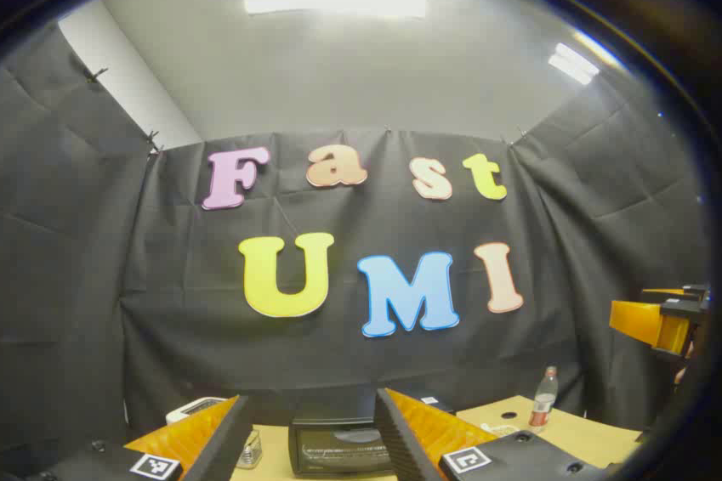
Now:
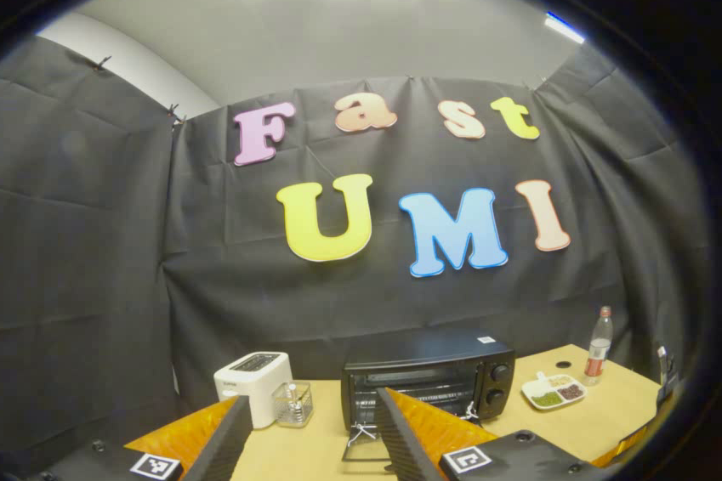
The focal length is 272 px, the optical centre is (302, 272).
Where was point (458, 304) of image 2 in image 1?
[407, 362]
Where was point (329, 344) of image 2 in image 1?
[279, 395]
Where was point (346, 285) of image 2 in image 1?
[298, 340]
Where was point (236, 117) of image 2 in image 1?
[211, 157]
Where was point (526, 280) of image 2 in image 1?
[476, 340]
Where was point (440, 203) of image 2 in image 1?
[397, 266]
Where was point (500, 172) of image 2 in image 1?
[461, 235]
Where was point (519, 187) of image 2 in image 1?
[477, 250]
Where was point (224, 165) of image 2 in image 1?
[192, 206]
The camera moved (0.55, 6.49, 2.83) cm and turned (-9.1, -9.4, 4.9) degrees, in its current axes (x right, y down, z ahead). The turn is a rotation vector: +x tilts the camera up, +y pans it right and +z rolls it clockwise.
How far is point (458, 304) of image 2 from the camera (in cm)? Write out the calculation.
Match in image 1: (407, 362)
Lens distortion: too large to triangulate
Estimated depth ≈ 80.2 cm
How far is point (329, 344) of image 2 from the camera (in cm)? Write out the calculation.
Match in image 1: (279, 395)
Lens distortion: too large to triangulate
Estimated depth ≈ 91.8 cm
